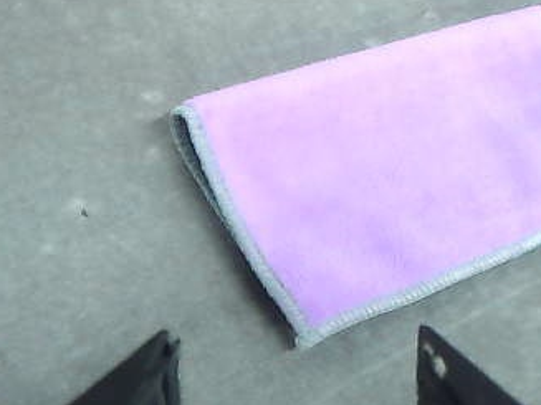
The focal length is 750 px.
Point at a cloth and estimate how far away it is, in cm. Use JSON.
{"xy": [374, 176], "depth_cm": 35.3}
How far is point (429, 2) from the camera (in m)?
0.442
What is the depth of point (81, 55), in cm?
36.0
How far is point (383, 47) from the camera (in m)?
0.400
